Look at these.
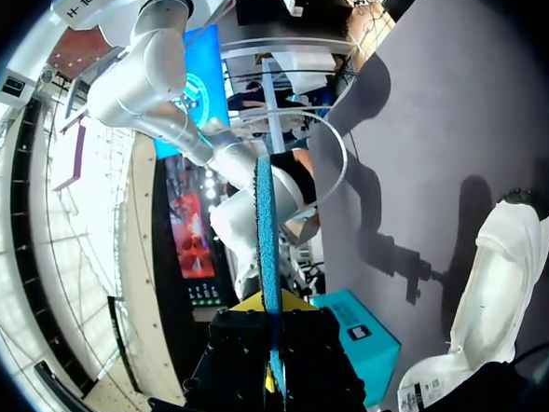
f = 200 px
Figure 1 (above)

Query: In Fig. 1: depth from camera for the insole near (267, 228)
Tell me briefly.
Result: Close to 0.08 m.
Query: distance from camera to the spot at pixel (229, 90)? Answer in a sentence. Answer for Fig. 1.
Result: It's roughly 3.24 m from the lens.
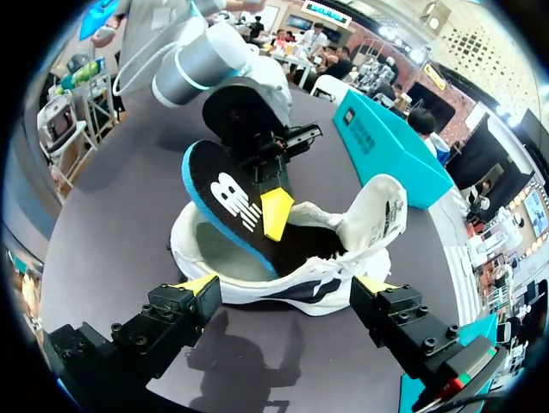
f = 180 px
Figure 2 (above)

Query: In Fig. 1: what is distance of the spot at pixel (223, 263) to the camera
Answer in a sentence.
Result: I'd say 5.92 m.
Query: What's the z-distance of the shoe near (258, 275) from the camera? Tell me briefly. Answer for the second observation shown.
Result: Looks like 0.15 m.
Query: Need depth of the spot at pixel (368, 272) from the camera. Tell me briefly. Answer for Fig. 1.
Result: Maybe 0.49 m.
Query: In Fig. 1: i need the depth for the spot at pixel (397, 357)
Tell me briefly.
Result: Approximately 0.30 m.
